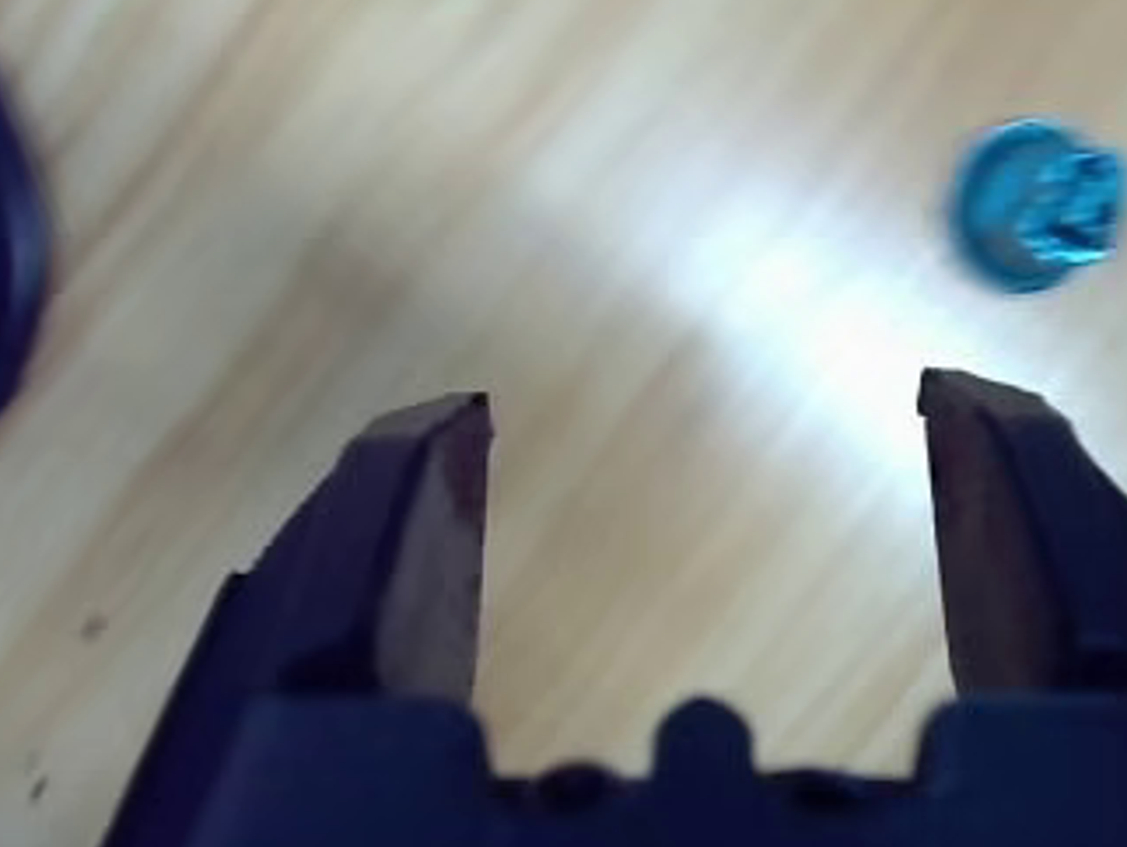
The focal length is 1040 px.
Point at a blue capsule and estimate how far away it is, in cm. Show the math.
Position in the image: (1044, 208)
Endpoints: (1039, 120), (1039, 288)
Size in pixels = 288 - 120 = 168 px
Real size ≈ 3.5 cm
Depth = focal length × real size / size in pixels = 1040 × 3.5 / 168 = 21.7 cm
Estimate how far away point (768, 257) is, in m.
0.216
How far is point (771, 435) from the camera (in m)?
0.223
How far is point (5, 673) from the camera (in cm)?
21.4
